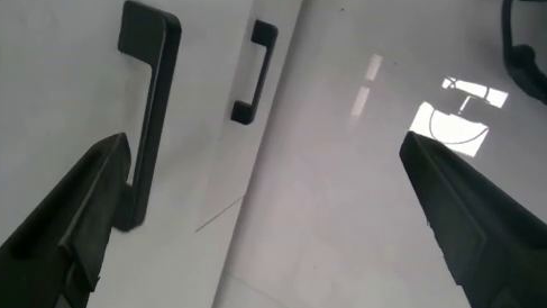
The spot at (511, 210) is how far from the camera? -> 9.0cm
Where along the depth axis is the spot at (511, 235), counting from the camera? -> 8.4cm
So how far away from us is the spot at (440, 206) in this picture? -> 10.6cm
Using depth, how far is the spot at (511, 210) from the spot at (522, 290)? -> 2.0cm
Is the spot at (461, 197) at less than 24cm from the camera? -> yes
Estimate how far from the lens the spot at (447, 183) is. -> 10.2cm
